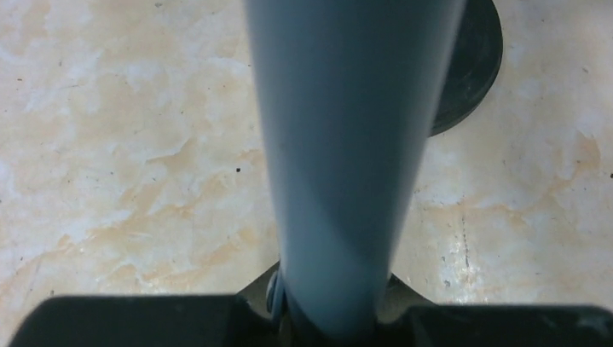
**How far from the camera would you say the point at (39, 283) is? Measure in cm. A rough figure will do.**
19 centimeters

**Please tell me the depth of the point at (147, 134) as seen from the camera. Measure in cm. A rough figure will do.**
20 centimeters

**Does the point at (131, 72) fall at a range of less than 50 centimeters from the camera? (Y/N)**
Y

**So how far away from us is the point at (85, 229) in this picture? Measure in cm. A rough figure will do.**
19 centimeters

